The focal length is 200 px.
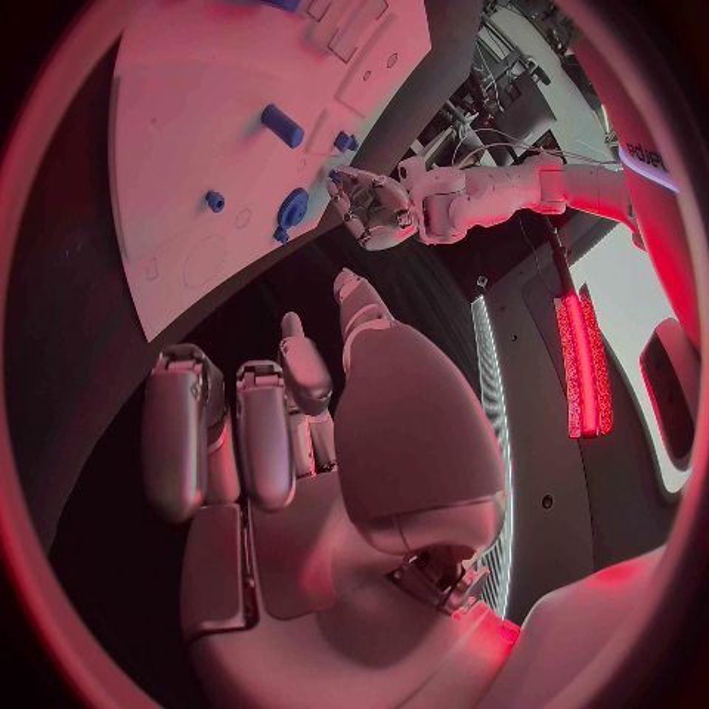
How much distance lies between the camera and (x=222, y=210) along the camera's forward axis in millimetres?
160

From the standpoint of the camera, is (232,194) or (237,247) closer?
(232,194)

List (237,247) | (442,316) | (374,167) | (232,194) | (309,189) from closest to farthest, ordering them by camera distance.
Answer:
(232,194), (237,247), (309,189), (374,167), (442,316)

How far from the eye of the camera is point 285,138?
0.373 feet

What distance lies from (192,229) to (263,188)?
0.309 feet

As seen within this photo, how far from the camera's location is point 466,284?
9.971 feet

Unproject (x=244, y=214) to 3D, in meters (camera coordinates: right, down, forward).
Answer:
(-0.125, -0.132, 0.197)

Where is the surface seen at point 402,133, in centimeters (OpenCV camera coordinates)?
(15.1, -49.8, 42.0)

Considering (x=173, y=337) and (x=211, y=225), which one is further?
(x=173, y=337)

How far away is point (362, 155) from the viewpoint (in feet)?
1.182

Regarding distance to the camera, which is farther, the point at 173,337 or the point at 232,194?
the point at 173,337

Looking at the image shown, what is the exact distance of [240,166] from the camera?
0.140 m

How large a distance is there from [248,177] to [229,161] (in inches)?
1.42

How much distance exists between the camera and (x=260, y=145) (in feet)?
0.463

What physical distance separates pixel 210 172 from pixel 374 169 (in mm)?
520

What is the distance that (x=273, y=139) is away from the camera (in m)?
0.148

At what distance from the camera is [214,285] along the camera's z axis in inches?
9.33

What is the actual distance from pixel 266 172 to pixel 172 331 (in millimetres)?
214

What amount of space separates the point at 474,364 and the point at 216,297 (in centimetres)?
281.0

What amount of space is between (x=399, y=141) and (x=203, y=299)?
0.612m

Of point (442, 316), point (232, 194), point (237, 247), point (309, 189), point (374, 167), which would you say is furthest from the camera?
point (442, 316)

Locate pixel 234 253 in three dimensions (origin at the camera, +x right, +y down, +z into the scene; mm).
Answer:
(-156, -108, 230)

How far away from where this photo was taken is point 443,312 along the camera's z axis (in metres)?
2.020
